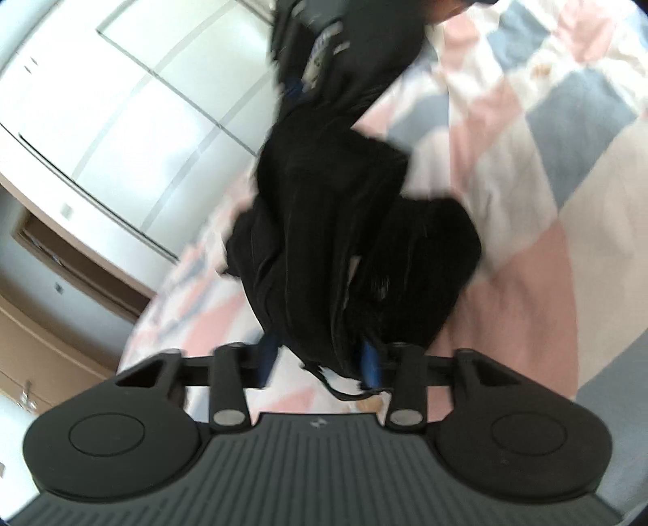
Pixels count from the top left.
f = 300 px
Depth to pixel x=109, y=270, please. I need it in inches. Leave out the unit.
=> 60.5
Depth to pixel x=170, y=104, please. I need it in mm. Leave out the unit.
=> 1501
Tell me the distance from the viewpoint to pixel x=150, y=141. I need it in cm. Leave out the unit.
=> 150.9
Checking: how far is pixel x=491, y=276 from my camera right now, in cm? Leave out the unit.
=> 16.1
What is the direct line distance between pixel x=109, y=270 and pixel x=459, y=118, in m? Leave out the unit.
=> 1.919
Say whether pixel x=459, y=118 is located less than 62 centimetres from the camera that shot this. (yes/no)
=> Yes.
